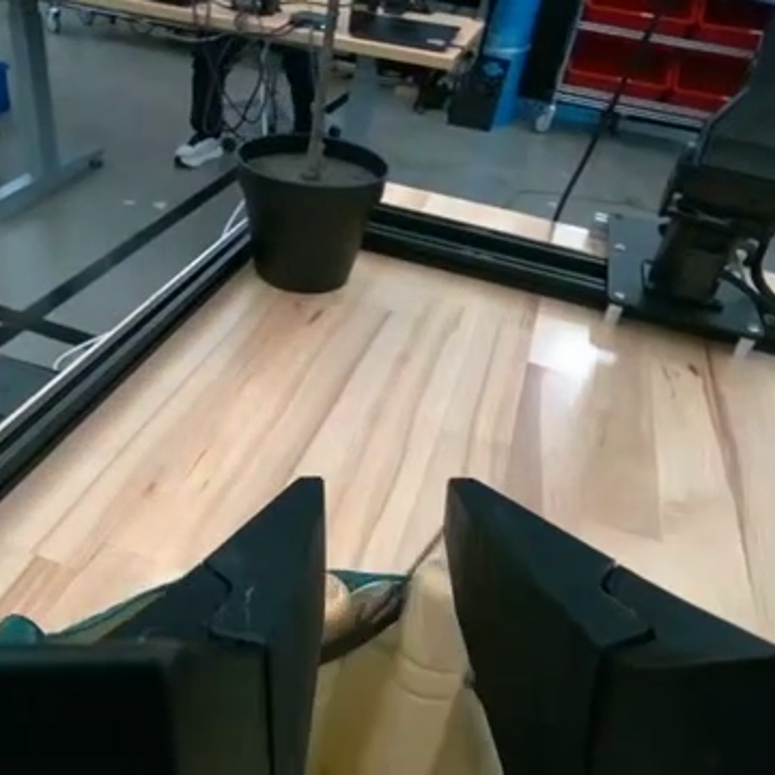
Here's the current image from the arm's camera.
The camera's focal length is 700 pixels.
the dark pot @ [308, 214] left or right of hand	left
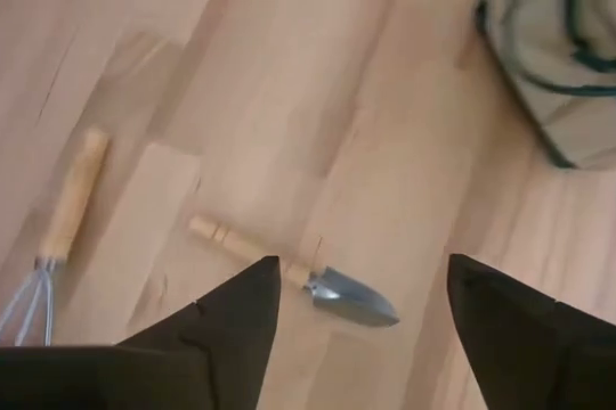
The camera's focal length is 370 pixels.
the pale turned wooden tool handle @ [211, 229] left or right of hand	left
